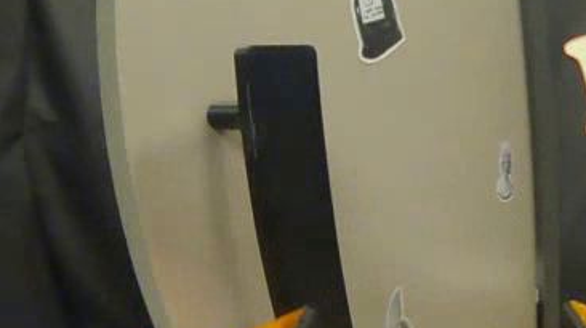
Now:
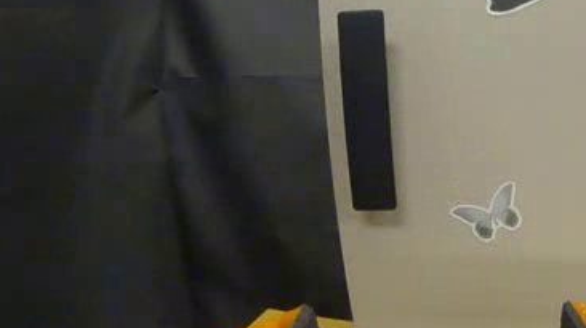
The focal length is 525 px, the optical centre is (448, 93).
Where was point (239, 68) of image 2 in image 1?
[91, 110]
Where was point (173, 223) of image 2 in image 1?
[43, 260]
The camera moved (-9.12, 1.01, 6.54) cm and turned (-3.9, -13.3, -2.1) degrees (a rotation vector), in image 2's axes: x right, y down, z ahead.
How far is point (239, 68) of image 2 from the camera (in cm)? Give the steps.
Same point in image 1: (91, 110)
Lens distortion: too large to triangulate
Estimated depth ≈ 95.2 cm
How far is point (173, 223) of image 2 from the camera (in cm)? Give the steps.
Same point in image 1: (43, 260)
Lens distortion: too large to triangulate
Estimated depth ≈ 93.5 cm
